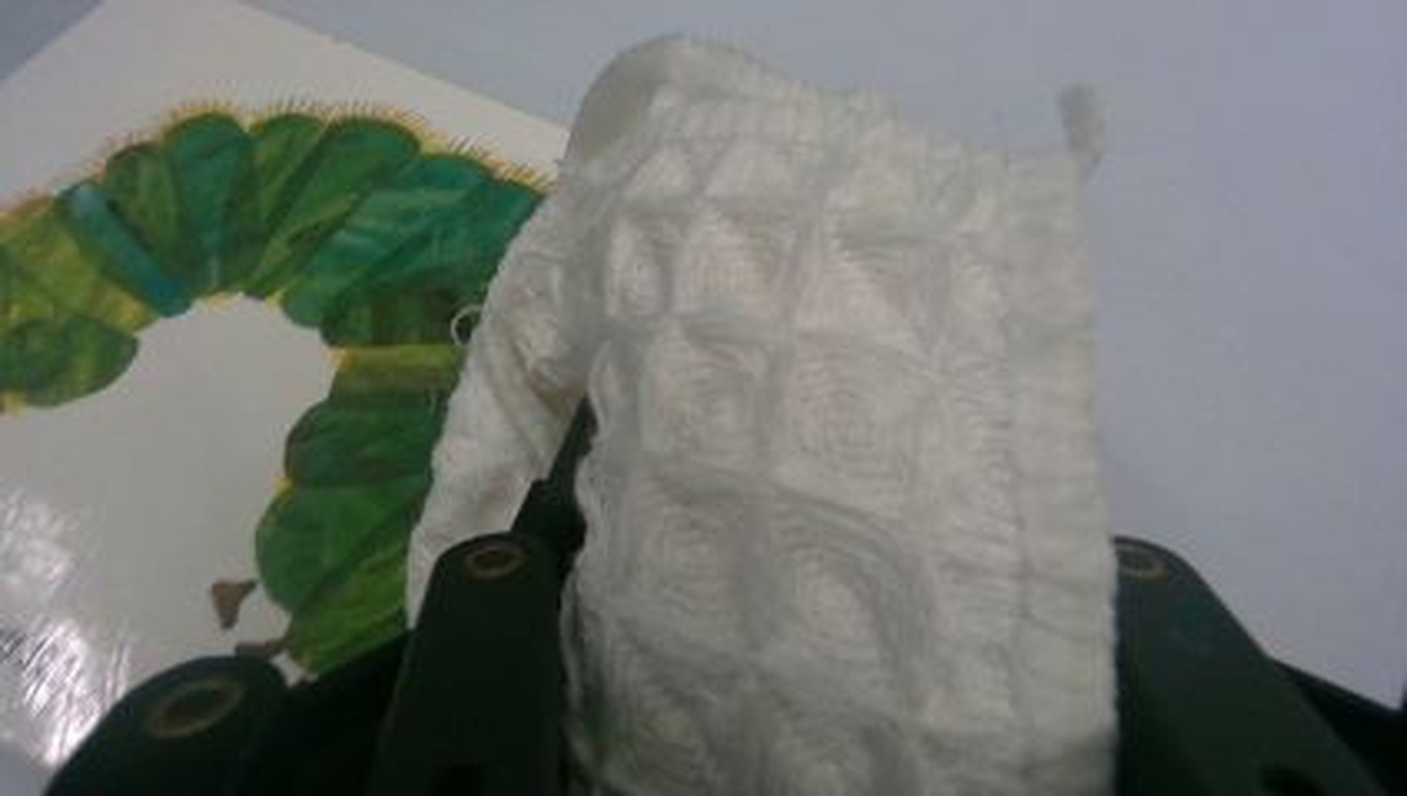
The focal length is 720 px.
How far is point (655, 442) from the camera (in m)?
0.070
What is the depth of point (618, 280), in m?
0.077
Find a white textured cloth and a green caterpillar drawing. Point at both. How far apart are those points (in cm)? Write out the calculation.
White textured cloth: at (794, 273), depth: about 7.3 cm
Green caterpillar drawing: at (300, 207), depth: about 13.3 cm
Gap across the image: about 8.7 cm
Depth gap = 13.3 - 7.3 = 6.0 cm
Straight-line distance = sqrt(gap across the image^2 + depth gap^2) = sqrt(8.7^2 + 6.0^2) = 10.6 cm
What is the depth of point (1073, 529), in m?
0.064
